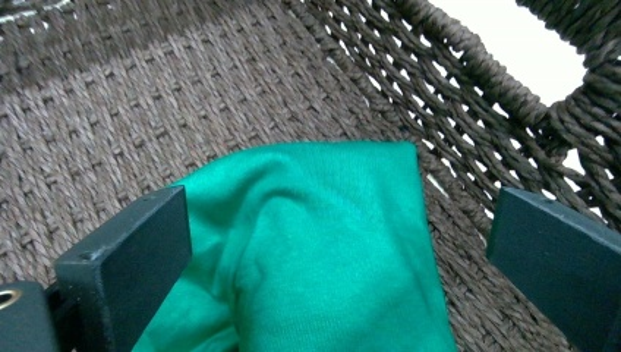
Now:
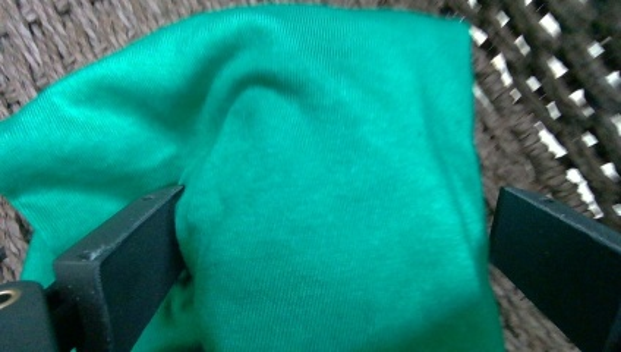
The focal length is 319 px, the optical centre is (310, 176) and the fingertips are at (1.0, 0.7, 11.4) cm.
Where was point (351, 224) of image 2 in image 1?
[342, 280]
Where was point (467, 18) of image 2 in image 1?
[418, 134]
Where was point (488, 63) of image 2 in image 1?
[438, 163]
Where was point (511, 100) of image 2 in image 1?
[460, 187]
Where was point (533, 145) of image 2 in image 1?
[481, 220]
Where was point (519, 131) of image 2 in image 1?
[468, 210]
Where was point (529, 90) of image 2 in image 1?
[470, 180]
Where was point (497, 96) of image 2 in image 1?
[448, 185]
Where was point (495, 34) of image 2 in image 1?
[437, 145]
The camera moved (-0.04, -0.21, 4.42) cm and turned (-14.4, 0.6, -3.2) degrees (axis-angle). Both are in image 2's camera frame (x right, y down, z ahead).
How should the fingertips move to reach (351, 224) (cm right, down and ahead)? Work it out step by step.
Same point in image 1: (342, 280)
Lens distortion: small
Corrected for the turn = (342, 280) rotated by (14.4, -0.6, 3.2) degrees = (334, 198)
Shift in y = 198 - 224 = -26 px
Pixels from centre = 198 - 176 = 22 px
Depth = (focal length * move down - pixels from centre * move ahead) / shift = (319 * (-0.21) - 22 * 4.42) / (-26) = (-66.99 - 97.24) / (-26) = -164.23 / (-26) = 6.3 cm
Right of the camera = (x - centre x) * depth / focal length = (351 - 310) * 6.3 / 319 = 0.8 cm
Down from the camera = (y - centre y) * depth / focal length = (224 - 176) * 6.3 / 319 = 0.9 cm
Offset = (right, down, depth) - fingertips = (0.8, 0.9, 6.3) - (1.0, 0.7, 11.4) = (-0.2, 0.2, -5.1) cm
Between the fingers? maybe
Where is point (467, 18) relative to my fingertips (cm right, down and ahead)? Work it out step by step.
Same point in image 1: (418, 134)
Lens distortion: small
Corrected for the turn = (418, 134) rotated by (14.4, -0.6, 3.2) degrees = (426, 55)
Shift in x = 426 - 467 = -41 px
Pixels from centre = 426 - 310 = 116 px
Depth = (focal length * move right - pixels from centre * move ahead) / shift = (319 * (-0.04) - 116 * 4.42) / (-41) = (-12.76 - 512.72) / (-41) = -525.48 / (-41) = 12.8 cm
Right of the camera = (x - centre x) * depth / focal length = (467 - 310) * 12.8 / 319 = 6.3 cm
Down from the camera = (y - centre y) * depth / focal length = (18 - 176) * 12.8 / 319 = -6.3 cm
Offset = (right, down, depth) - fingertips = (6.3, -6.3, 12.8) - (1.0, 0.7, 11.4) = (5.3, -7.0, 1.4) cm
Between the fingers? no
